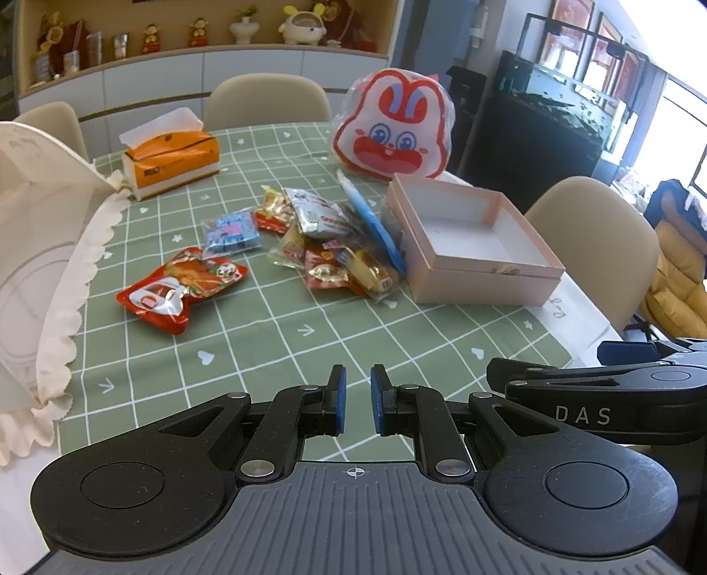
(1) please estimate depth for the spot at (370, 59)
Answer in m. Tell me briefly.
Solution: Around 1.25 m.
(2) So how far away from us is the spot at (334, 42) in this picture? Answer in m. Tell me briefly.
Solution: It's 1.17 m away.
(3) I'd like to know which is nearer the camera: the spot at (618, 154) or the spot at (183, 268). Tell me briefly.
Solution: It looks like the spot at (183, 268) is nearer.
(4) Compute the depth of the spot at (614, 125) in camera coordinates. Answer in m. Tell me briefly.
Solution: The depth is 1.38 m.
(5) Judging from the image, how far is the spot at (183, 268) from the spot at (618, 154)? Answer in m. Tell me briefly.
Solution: About 2.51 m apart.
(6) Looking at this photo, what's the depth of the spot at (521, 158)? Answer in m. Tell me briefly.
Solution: Depth: 1.93 m.
